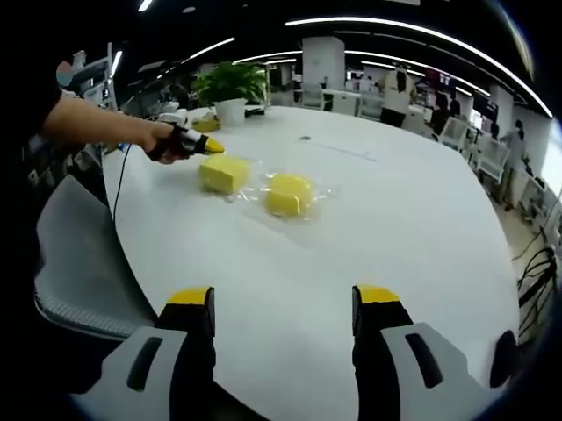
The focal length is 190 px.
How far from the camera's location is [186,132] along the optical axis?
342mm

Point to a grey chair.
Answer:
[80, 255]

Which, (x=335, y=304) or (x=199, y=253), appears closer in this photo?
(x=335, y=304)

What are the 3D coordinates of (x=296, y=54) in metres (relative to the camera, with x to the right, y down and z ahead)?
(0.400, -4.606, 4.170)

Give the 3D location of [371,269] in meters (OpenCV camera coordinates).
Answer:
(0.114, 0.080, 0.211)

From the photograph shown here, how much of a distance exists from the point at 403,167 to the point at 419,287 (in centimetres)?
36.7

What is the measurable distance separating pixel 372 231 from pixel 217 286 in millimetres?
234

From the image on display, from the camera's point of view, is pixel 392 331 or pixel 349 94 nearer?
pixel 392 331

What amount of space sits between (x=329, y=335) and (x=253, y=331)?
7.8 centimetres

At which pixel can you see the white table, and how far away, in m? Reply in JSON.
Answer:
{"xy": [395, 219], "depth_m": 0.278}

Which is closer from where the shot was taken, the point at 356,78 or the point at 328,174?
the point at 328,174

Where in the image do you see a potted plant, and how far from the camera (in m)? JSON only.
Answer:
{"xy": [230, 89], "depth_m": 0.676}

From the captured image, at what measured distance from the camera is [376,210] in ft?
0.987

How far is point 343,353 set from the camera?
0.440ft

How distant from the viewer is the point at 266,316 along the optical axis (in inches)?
6.83

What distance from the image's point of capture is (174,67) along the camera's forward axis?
140.87 inches

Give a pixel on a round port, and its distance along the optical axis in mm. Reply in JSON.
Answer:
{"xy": [305, 138], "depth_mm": 599}

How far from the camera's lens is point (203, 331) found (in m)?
0.063

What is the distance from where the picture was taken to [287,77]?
4561mm

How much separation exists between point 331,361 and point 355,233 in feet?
0.599

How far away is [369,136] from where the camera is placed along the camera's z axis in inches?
25.08
